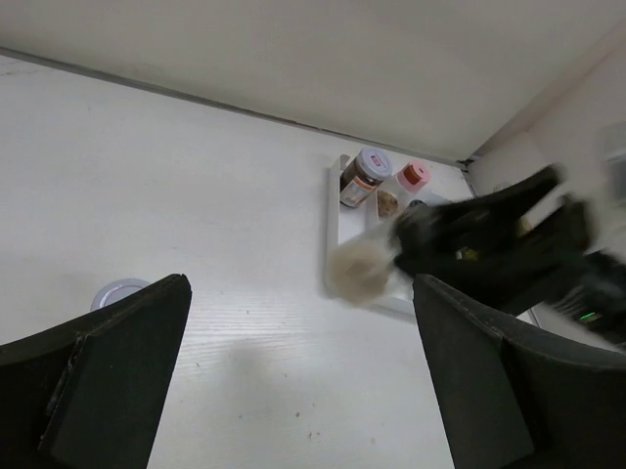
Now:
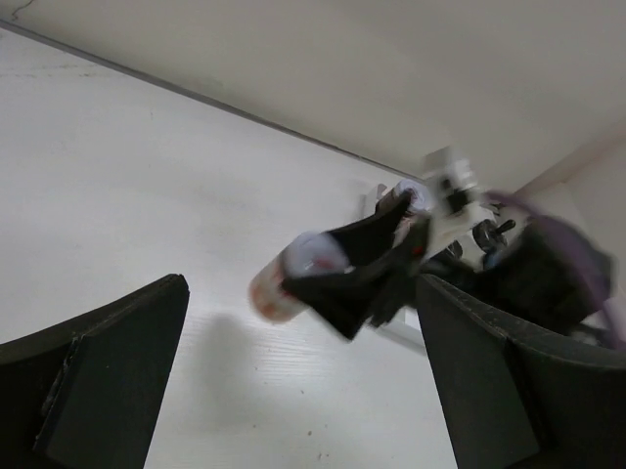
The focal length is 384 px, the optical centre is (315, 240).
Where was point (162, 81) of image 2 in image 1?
[97, 72]
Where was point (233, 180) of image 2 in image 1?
[188, 169]
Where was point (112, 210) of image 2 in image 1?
[59, 217]
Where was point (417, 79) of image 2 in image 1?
[366, 40]
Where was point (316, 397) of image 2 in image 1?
[301, 378]
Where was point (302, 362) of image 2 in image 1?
[283, 345]
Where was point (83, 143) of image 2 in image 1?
[15, 148]
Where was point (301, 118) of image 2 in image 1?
[253, 95]
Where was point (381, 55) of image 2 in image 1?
[326, 18]
